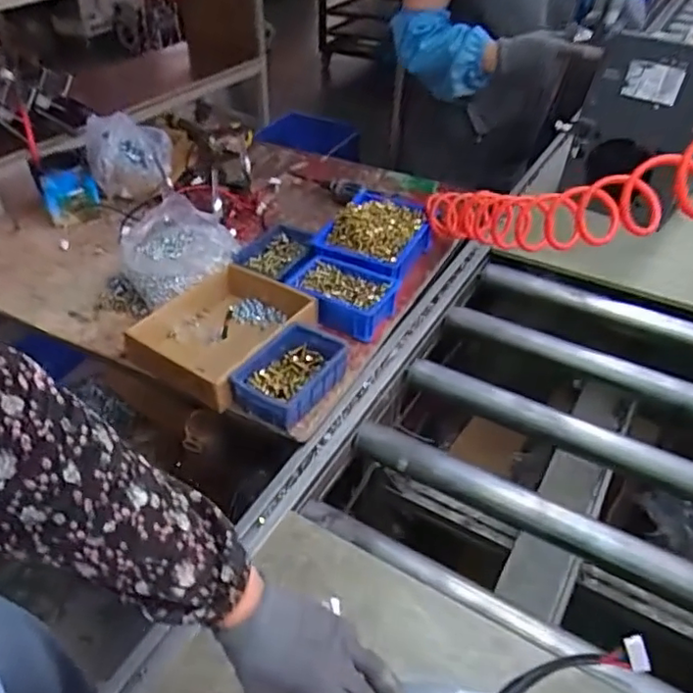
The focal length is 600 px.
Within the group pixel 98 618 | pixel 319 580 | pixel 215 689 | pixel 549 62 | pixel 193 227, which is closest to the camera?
pixel 215 689

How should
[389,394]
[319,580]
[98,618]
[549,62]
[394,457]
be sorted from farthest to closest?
[98,618], [549,62], [389,394], [394,457], [319,580]

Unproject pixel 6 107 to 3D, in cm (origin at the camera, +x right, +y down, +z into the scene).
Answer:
(-121.1, -84.7, 206.8)

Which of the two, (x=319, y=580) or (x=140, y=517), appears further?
(x=319, y=580)

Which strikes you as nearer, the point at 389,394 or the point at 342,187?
the point at 389,394

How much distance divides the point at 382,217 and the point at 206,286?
12.04 inches

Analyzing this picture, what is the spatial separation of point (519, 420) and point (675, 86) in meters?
0.745

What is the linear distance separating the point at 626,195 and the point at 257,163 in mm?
898

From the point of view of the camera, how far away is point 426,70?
4.140ft

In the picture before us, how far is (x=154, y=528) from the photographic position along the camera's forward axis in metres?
0.390

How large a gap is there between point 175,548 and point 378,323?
54.5 centimetres

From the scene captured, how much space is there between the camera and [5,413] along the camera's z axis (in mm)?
322

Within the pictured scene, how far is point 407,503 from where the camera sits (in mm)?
1047

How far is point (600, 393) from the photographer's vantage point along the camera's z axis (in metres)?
1.206

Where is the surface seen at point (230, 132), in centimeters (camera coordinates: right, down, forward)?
(-25.0, -45.3, 128.1)

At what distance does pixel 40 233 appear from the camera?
1.075 meters

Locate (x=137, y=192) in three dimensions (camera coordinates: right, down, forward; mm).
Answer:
(-415, -303, 1167)

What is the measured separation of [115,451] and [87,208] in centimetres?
87.8

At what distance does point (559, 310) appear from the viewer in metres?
1.073

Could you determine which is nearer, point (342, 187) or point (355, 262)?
point (355, 262)

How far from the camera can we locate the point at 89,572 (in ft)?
1.278

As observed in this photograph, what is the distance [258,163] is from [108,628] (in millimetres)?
1102

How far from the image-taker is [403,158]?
168.8 cm
